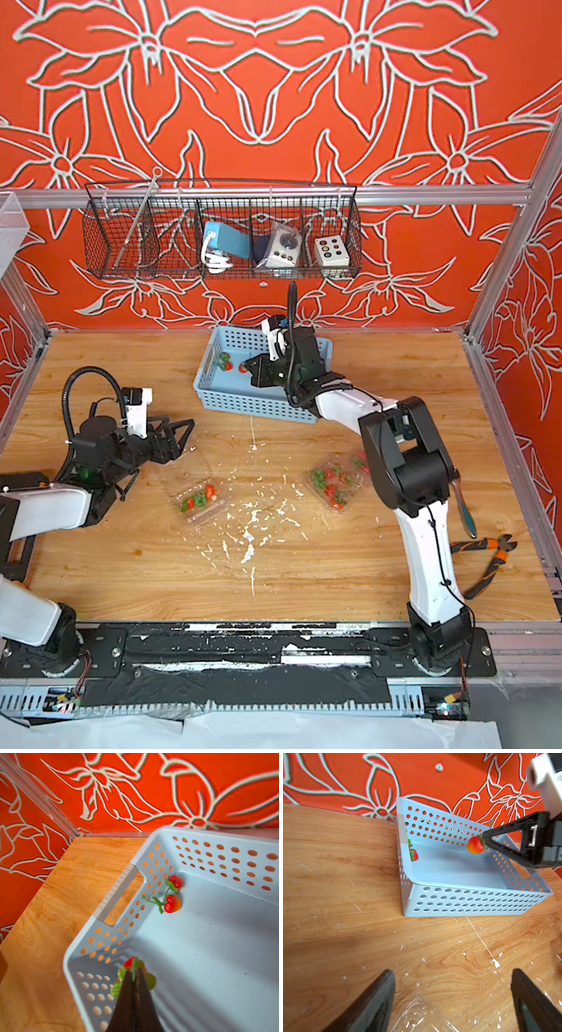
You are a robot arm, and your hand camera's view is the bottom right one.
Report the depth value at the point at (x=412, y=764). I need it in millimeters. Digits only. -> 353
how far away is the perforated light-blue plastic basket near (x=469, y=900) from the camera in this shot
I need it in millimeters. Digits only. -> 234
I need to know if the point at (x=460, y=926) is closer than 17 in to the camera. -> yes
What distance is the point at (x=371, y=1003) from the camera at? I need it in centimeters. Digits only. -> 7.7
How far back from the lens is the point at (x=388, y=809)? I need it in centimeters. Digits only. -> 41.0
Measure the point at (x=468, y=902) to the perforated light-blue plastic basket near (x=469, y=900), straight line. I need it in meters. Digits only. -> 0.006
